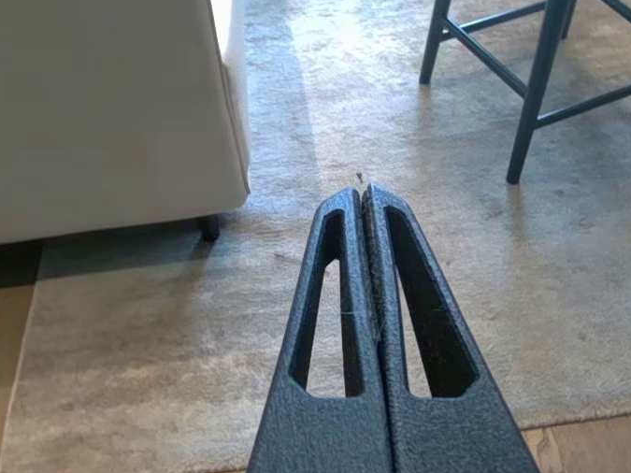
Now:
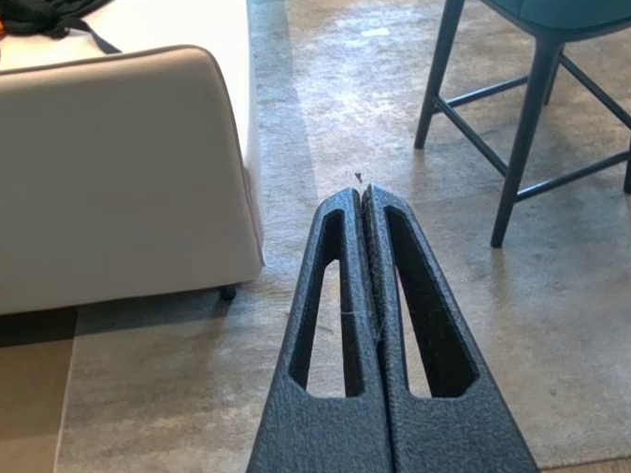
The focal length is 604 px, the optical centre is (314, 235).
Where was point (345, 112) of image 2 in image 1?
[343, 49]
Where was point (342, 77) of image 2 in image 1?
[340, 14]
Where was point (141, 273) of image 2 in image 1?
[106, 198]
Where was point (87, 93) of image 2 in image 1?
out of view
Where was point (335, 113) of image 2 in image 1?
[331, 50]
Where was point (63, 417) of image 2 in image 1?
[18, 367]
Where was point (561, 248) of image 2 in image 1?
[586, 183]
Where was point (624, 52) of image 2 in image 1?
out of view
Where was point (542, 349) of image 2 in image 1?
[568, 289]
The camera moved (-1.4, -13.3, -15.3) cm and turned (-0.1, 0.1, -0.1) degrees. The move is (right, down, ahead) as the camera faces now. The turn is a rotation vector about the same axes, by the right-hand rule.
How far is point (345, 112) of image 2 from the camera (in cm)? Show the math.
Match in image 1: (343, 49)
Lens distortion: small
With the camera's turn undone = (343, 49) rotated by (0.1, -0.1, 0.1) degrees = (342, 48)
Shift in y = 48 - 112 = -64 px
Pixels from centre = 48 - 235 = -187 px
Depth = (focal length × move down - pixels from centre × move ahead) / shift = (604 × (-13.3) - (-187) × (-15.3)) / (-64) = (-8033.2 - 2861.1) / (-64) = -10894.3 / (-64) = 170.2 cm
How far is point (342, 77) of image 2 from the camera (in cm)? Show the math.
Match in image 1: (340, 14)
Lens distortion: small
With the camera's turn undone = (340, 14) rotated by (0.1, -0.1, 0.1) degrees = (339, 13)
Shift in y = 13 - 77 = -64 px
Pixels from centre = 13 - 235 = -222 px
Depth = (focal length × move down - pixels from centre × move ahead) / shift = (604 × (-13.3) - (-222) × (-15.3)) / (-64) = (-8033.2 - 3396.6) / (-64) = -11429.8 / (-64) = 178.6 cm
